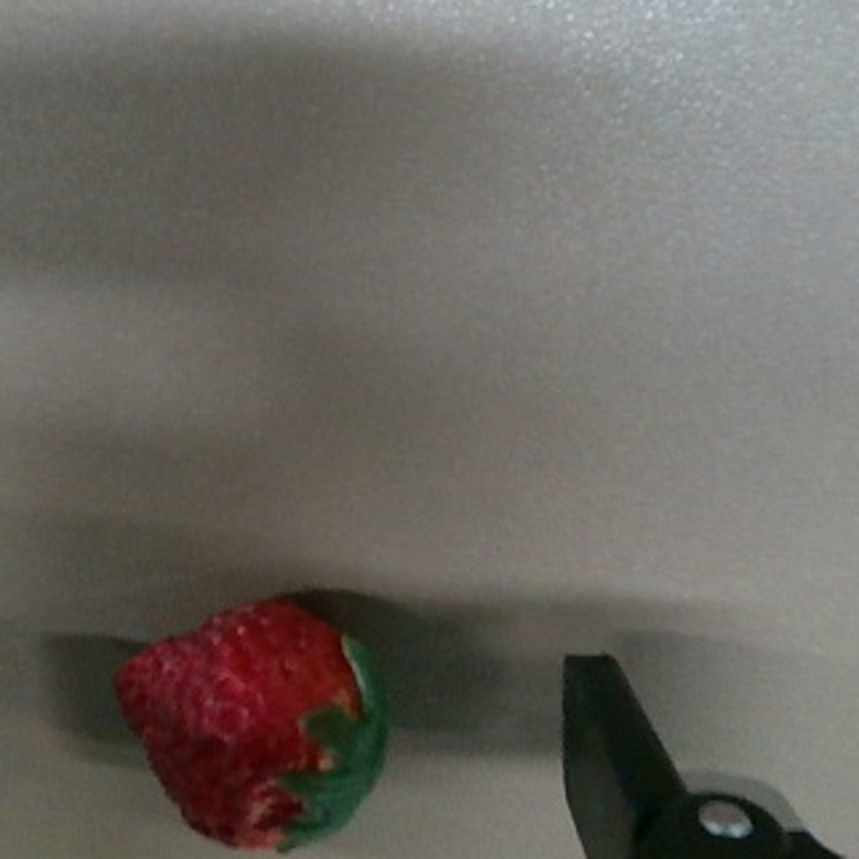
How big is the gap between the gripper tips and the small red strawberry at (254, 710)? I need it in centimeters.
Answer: roughly 2.4 centimeters
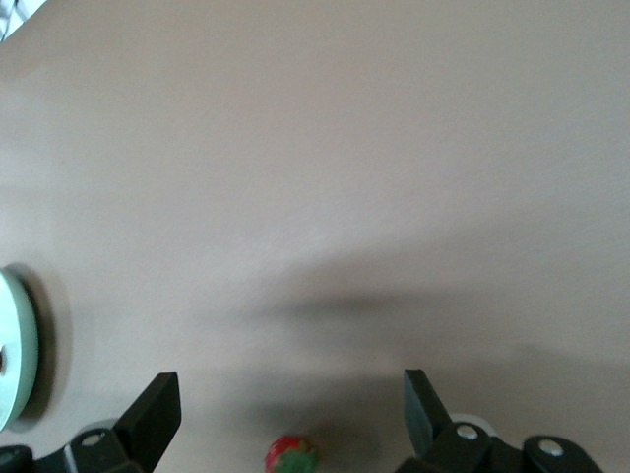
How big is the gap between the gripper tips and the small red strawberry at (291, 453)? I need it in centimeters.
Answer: roughly 10.9 centimeters
